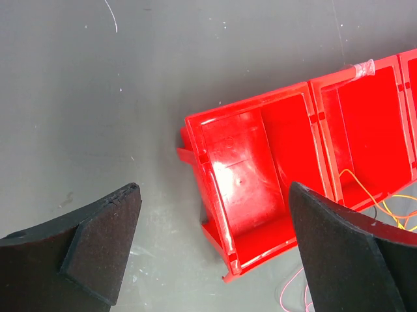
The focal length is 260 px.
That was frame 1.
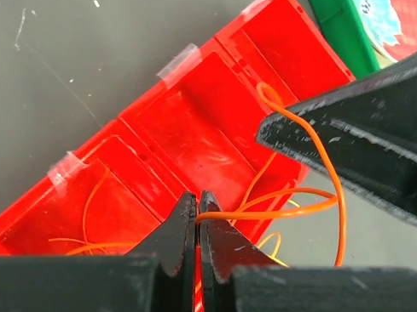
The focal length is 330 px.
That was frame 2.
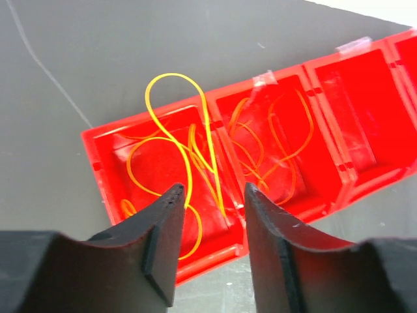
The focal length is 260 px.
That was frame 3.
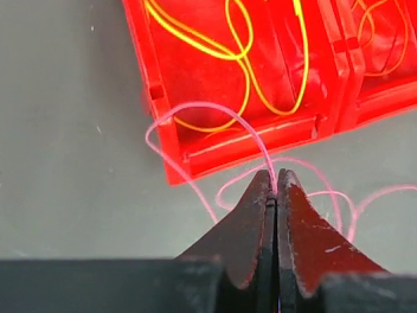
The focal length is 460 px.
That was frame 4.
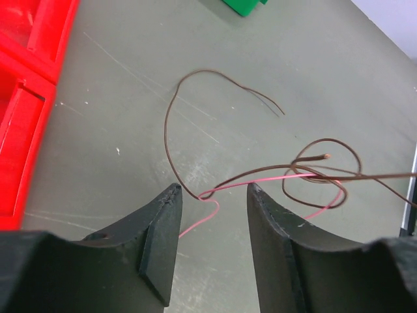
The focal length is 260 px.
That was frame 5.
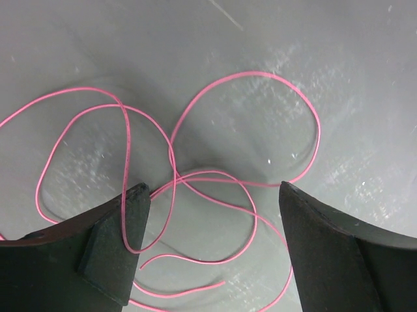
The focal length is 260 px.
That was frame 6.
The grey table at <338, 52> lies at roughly 14 cm from the camera.
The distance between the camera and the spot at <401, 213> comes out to 19 cm.
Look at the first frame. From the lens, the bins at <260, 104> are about 22 cm away.
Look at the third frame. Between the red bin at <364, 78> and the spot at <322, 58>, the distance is 9 cm.
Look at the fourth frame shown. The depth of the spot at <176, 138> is 27 cm.
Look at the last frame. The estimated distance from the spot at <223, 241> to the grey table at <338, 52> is 14 cm.
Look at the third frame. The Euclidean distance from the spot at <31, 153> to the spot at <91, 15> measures 19 cm.
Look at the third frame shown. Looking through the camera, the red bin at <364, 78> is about 34 cm away.
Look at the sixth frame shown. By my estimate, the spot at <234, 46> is 13 cm from the camera.
